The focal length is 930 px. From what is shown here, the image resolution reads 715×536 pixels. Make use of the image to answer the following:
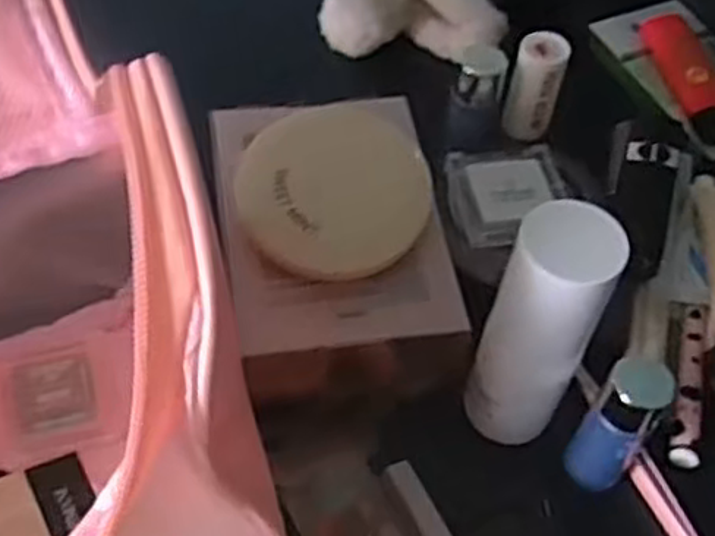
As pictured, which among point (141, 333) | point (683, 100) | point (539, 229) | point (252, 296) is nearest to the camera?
point (141, 333)

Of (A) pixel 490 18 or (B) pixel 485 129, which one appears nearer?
(B) pixel 485 129

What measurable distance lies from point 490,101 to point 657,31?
12.4cm

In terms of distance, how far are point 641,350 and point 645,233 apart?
0.157ft

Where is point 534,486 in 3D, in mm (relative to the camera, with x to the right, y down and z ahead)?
(63, 78, 334)

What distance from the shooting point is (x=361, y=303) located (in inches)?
13.23

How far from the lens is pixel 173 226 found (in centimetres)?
20.7

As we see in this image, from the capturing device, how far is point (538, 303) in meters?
0.276

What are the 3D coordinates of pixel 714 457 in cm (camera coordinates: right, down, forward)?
(12.8, 6.8, 34.0)

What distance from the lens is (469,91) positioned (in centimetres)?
38.1

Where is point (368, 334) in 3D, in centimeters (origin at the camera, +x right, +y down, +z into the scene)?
(0.4, 2.3, 32.9)

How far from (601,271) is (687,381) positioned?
0.372 feet

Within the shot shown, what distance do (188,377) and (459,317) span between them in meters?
0.146

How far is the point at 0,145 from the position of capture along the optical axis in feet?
0.905

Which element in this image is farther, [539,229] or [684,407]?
[684,407]

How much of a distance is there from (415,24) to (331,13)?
42mm

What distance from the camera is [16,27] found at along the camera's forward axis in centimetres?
27.9

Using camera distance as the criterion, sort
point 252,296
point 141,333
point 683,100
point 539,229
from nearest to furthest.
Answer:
point 141,333 < point 539,229 < point 252,296 < point 683,100

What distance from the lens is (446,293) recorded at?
1.110 ft

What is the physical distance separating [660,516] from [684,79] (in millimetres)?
208

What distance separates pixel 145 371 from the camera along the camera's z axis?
0.200 metres

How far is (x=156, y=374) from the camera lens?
20.1cm

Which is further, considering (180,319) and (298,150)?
(298,150)
